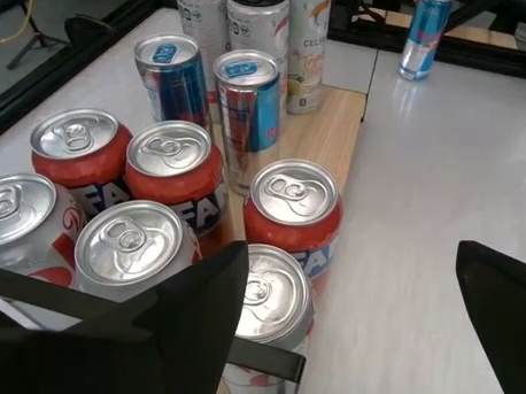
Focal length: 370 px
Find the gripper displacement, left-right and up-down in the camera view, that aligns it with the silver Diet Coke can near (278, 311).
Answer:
left: 28 mm, down: 62 mm
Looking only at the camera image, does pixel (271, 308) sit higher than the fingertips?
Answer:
no
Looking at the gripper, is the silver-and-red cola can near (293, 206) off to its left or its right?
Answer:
left
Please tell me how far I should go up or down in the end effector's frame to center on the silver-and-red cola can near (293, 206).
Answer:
down: 29 mm
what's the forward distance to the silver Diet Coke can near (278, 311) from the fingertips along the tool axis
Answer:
approximately 54 mm
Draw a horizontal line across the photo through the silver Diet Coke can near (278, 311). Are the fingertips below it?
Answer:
no
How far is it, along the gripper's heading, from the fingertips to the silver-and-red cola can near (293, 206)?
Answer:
approximately 110 mm
